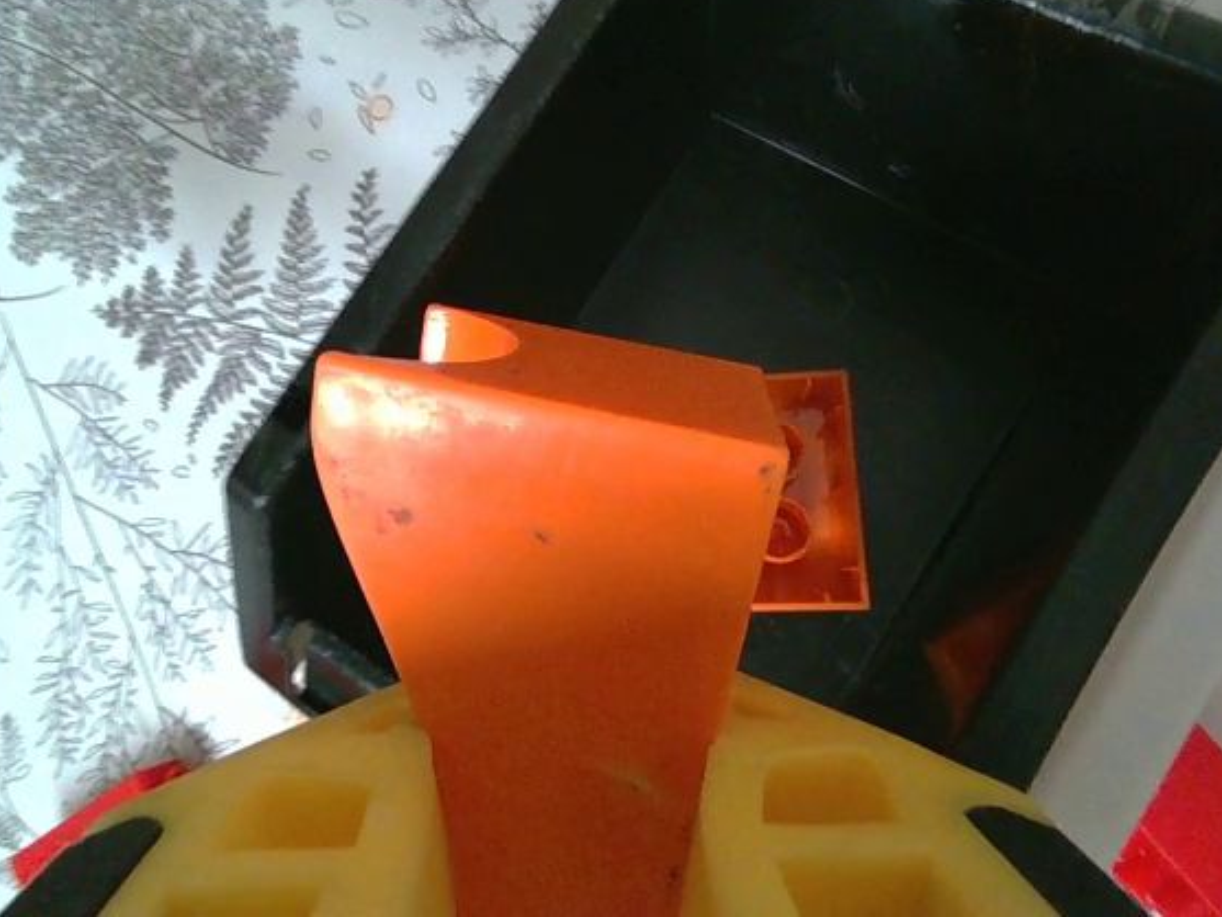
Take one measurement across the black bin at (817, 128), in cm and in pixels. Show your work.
Real size ≈ 11.8 cm
Edge pixels: (511, 73), (1204, 474)
Size in the image = √((1204 − 511)² + (474 − 73)²) = 801 px
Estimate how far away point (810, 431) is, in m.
0.176
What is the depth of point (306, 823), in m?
0.069
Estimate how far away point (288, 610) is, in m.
0.160
